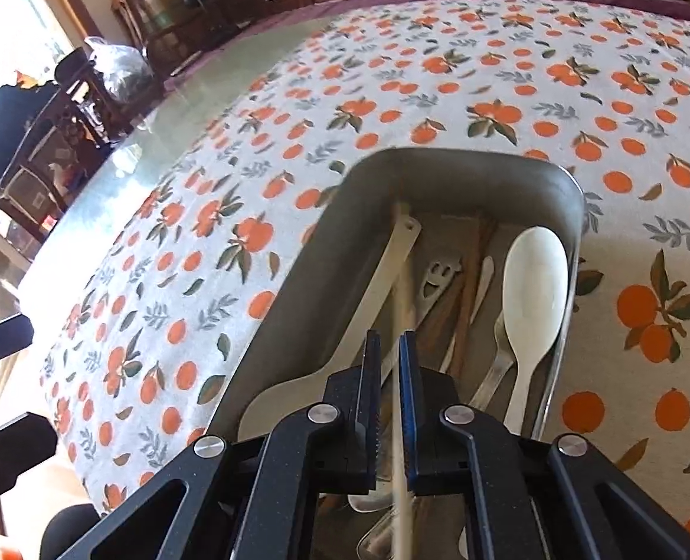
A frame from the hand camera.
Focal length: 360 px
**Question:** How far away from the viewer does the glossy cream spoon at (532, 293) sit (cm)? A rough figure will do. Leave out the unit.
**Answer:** 15

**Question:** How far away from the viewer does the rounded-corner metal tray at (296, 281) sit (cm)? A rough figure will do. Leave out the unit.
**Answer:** 17

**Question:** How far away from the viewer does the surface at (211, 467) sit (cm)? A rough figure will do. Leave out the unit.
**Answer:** 7

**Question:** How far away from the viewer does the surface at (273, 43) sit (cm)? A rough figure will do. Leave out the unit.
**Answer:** 60

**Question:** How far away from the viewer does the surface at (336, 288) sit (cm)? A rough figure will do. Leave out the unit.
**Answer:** 20

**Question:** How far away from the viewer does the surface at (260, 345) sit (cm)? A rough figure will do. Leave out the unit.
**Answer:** 16

